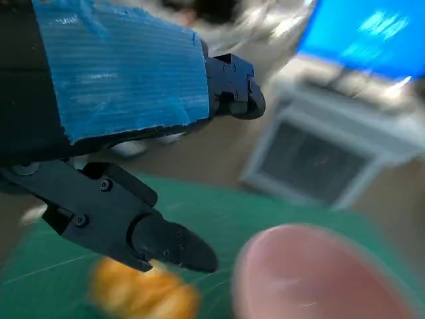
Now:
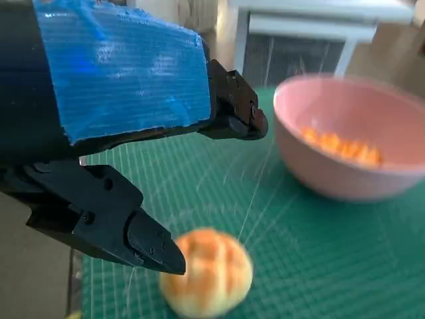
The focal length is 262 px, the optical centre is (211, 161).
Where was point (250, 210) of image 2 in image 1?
out of view
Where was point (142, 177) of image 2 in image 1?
[83, 268]
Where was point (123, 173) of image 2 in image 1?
[66, 255]
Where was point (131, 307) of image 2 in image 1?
out of view
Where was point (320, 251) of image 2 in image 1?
out of view
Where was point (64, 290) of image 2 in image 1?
out of view
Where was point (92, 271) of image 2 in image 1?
out of view
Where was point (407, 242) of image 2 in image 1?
out of view
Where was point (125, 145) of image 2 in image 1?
hidden
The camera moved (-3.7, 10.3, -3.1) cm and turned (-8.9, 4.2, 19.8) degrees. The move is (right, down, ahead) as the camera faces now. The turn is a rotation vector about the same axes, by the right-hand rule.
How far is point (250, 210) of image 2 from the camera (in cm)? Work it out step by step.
Same point in image 1: out of view, so can't triangulate
Depth by eye ≈ 30.5 cm
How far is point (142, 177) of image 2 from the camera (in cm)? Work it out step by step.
Same point in image 1: (83, 268)
Lens distortion: small
With the camera's turn undone = (83, 268) rotated by (8.9, -4.2, -19.8) degrees = (104, 265)
Shift in y = 265 − 177 = 88 px
Pixels from centre = 265 − 161 = 104 px
Depth = (focal length × move down − pixels from centre × move ahead) / shift = (262 × 10.3 − 104 × (-3.1)) / 88 = (2698.6 − (-322.4)) / 88 = 3021 / 88 = 34.3 cm
